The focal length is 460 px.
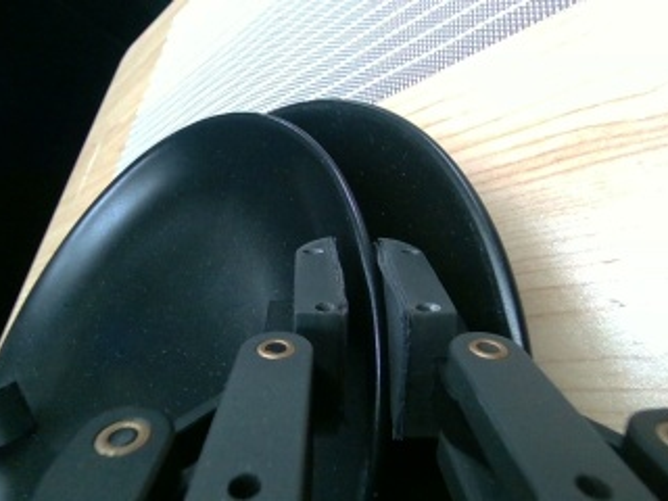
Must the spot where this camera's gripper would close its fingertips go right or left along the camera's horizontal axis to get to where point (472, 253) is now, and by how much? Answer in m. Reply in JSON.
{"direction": "right", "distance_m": 0.022}

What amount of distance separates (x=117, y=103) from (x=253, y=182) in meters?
0.47

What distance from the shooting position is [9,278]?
1081 mm

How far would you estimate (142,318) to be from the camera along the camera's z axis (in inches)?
7.95

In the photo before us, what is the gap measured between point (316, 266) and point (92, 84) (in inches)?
56.50

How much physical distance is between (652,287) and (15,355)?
252 millimetres

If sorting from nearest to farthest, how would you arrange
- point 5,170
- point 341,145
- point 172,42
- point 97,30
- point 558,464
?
point 558,464, point 341,145, point 172,42, point 5,170, point 97,30

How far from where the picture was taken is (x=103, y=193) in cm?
22.0

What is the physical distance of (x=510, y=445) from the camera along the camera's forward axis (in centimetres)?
5.2

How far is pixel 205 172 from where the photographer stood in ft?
0.63

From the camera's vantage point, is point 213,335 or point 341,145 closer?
point 341,145

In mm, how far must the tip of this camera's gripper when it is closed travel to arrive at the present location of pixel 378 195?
25

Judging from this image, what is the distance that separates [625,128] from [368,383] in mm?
95

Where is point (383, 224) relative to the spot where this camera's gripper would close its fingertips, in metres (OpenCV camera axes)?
(0.008, -0.013, 0.007)

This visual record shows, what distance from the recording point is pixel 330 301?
0.08 meters

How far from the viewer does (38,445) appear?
0.19 meters

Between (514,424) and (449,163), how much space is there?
0.06 m

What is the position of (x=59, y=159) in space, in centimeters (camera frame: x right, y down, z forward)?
(-73.1, -24.2, 117.7)

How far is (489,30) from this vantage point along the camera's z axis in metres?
0.17

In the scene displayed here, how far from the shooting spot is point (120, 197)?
0.711 feet

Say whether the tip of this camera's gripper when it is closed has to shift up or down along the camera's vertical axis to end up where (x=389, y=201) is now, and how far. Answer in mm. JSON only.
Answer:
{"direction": "up", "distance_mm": 19}

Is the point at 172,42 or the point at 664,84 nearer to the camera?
the point at 664,84

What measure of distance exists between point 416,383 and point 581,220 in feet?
0.23

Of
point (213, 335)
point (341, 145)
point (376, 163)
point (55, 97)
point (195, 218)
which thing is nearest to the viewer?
point (376, 163)

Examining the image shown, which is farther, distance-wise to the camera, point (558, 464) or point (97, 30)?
point (97, 30)

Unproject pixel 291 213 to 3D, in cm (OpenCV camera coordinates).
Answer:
(-1.5, -1.2, 15.5)

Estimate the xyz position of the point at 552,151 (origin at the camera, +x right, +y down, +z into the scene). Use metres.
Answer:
(0.062, -0.028, 0.131)
